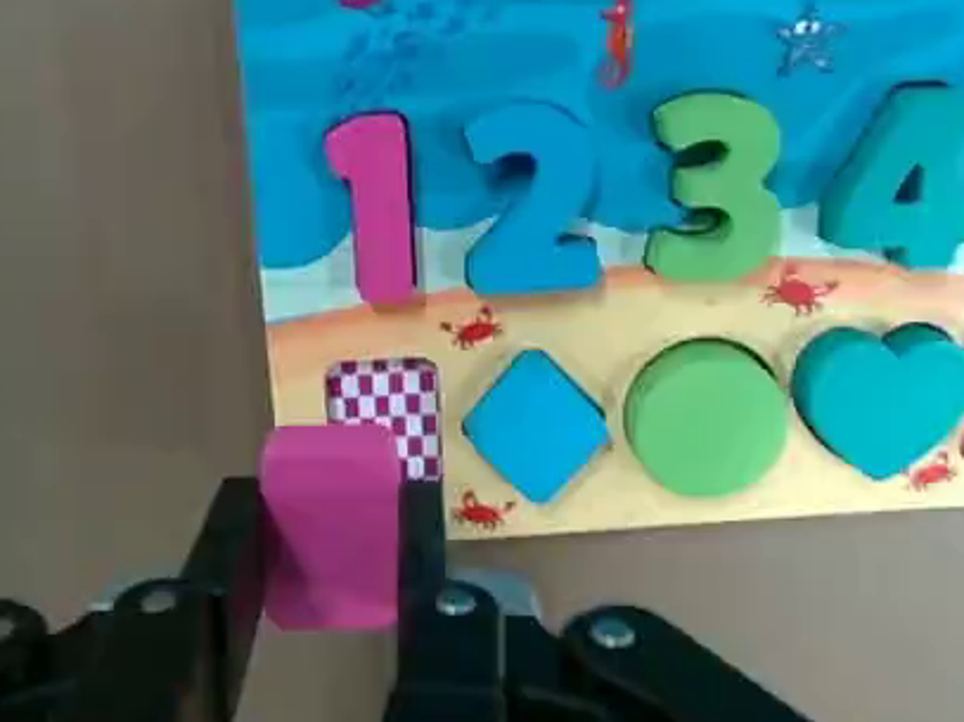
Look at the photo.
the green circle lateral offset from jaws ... 78 mm right
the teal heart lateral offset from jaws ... 117 mm right
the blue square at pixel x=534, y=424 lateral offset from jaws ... 40 mm right
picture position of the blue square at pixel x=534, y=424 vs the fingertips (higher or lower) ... higher
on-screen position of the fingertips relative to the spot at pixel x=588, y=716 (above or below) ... above
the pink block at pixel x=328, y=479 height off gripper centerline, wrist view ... 12 mm up
